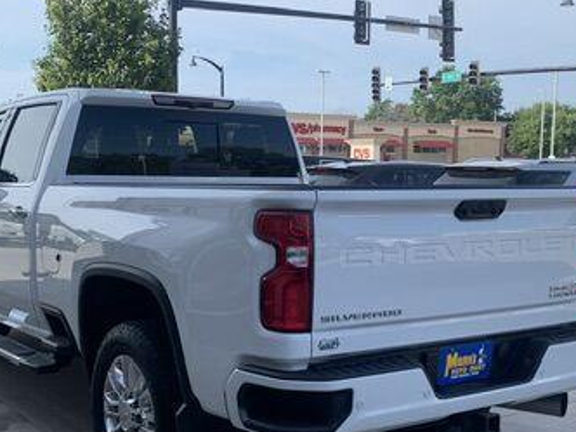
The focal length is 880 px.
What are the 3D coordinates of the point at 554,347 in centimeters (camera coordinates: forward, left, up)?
(411, -124, -62)

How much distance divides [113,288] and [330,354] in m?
1.47

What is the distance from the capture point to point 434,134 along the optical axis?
74378 mm

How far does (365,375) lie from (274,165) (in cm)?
286

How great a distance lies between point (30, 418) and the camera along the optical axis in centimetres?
567

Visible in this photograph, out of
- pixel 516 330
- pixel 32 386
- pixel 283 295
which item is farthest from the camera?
pixel 32 386

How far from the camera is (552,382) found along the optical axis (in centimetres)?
411

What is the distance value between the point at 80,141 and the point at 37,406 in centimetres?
195

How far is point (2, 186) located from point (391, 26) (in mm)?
21571

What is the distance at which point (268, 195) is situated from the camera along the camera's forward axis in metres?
3.28

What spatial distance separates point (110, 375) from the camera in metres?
4.32

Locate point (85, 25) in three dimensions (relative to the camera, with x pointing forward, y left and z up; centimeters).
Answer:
(2125, 479, 450)

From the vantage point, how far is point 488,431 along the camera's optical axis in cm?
409

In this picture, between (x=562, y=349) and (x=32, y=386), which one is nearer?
(x=562, y=349)

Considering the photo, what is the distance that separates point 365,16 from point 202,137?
19846 millimetres

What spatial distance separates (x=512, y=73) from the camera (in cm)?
3183

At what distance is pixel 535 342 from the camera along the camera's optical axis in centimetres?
411

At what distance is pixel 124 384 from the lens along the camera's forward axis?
421 centimetres

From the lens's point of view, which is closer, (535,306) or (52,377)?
(535,306)

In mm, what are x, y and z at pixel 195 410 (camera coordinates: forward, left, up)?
(3783, 405, -846)

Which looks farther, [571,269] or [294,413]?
[571,269]

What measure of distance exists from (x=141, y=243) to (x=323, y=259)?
1.03 meters

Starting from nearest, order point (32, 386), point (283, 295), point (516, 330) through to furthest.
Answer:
point (283, 295), point (516, 330), point (32, 386)
